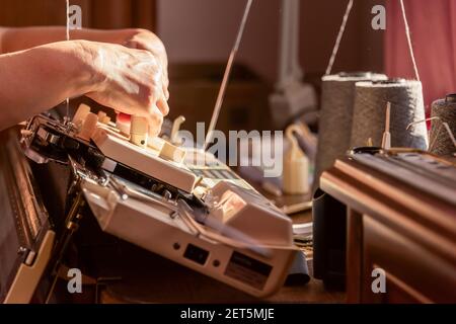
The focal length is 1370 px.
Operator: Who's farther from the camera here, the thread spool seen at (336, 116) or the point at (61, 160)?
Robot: The thread spool seen at (336, 116)
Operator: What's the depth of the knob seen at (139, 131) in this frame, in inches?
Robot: Approximately 64.1 inches
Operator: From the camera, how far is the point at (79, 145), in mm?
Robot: Approximately 1583 millimetres
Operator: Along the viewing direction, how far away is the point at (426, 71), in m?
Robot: Approximately 1.859 metres
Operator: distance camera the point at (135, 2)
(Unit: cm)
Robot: Approximately 278.2 centimetres
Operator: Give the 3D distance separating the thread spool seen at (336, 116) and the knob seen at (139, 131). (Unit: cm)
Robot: Approximately 45.0 centimetres
